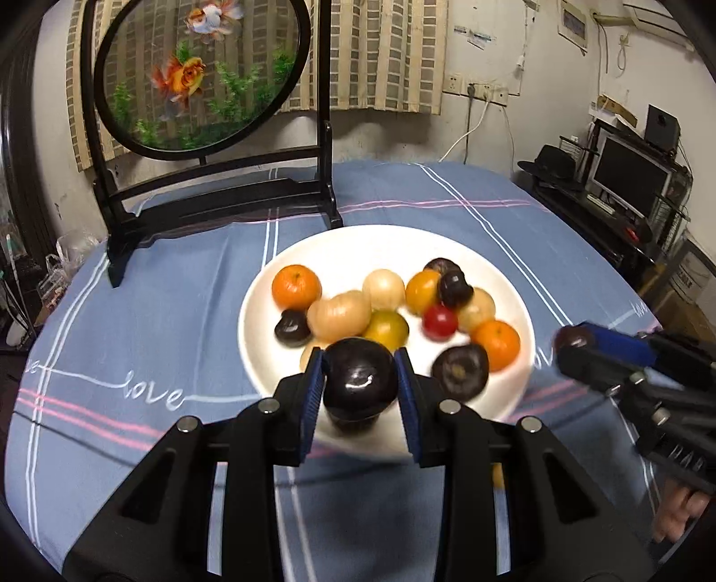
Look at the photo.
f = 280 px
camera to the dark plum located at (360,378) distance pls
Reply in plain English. The camera sees the dark plum located at (360,378) at a depth of 102 millimetres.
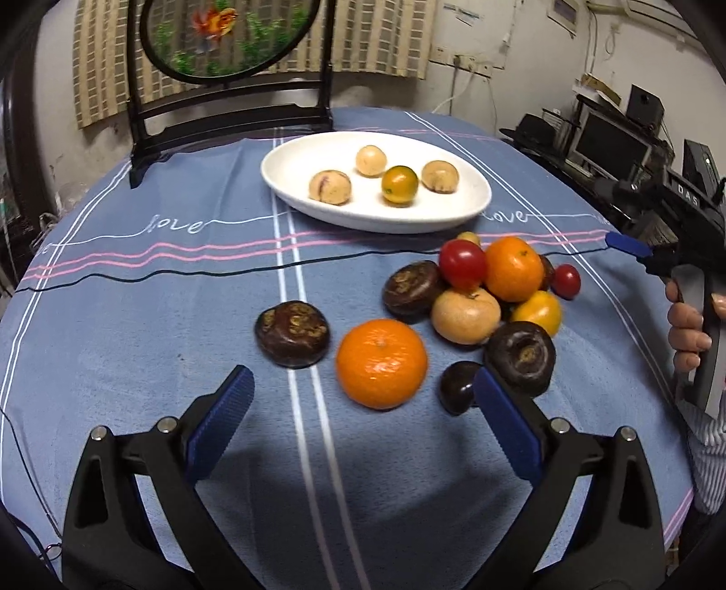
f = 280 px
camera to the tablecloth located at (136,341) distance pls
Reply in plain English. The camera sees the tablecloth located at (136,341) at a depth of 142 millimetres.
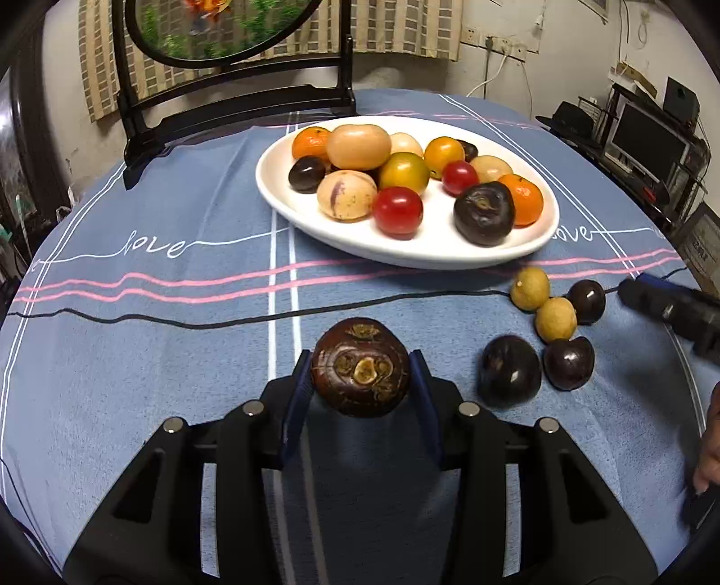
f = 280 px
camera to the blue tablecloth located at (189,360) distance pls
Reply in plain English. The camera sees the blue tablecloth located at (189,360) at a depth of 124 millimetres.
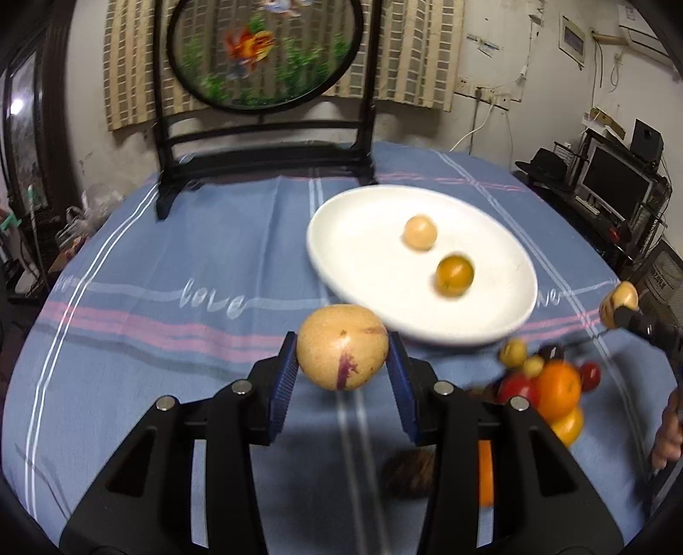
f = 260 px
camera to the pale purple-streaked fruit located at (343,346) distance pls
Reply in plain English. The camera sees the pale purple-streaked fruit located at (343,346) at a depth of 99 millimetres.
